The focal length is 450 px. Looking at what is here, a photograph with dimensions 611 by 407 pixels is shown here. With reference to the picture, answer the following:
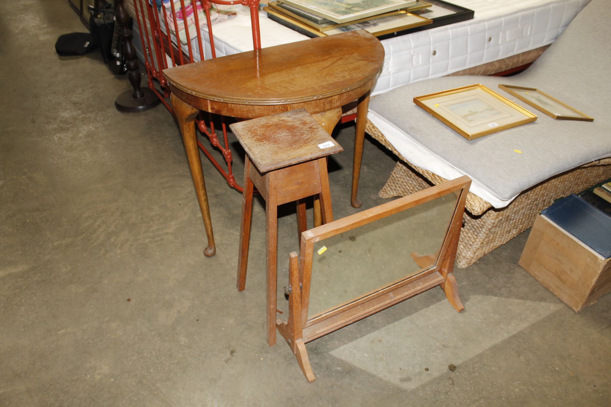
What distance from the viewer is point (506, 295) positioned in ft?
5.63

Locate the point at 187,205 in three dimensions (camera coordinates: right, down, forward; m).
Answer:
(-0.55, 0.01, 2.09)

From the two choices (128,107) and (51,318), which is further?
(128,107)

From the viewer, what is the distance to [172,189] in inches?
85.5

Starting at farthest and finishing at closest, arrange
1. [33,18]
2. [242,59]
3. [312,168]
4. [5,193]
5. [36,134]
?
[33,18] > [36,134] > [5,193] > [242,59] > [312,168]

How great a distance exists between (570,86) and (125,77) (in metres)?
2.69

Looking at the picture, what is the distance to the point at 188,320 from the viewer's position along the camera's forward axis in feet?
5.28

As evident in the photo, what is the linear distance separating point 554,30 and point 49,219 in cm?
265

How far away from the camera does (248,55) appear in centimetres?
153

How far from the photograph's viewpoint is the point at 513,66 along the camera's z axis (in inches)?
90.9

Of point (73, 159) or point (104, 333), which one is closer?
point (104, 333)

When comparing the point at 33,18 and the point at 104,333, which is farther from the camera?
the point at 33,18

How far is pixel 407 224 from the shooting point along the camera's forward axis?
137cm

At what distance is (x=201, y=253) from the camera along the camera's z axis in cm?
186

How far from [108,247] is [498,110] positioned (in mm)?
1664

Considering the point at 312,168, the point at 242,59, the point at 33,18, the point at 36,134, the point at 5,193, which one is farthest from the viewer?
the point at 33,18

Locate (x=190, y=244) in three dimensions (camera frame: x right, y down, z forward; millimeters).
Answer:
(-484, 171, 1896)

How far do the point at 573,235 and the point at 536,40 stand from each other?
1237mm

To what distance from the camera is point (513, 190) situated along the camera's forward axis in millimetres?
1466

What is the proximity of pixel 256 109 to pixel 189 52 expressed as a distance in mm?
731

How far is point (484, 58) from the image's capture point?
2.19 metres

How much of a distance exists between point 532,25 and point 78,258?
93.6 inches

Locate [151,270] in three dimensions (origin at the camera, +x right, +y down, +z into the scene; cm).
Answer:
(-61, 27, 178)
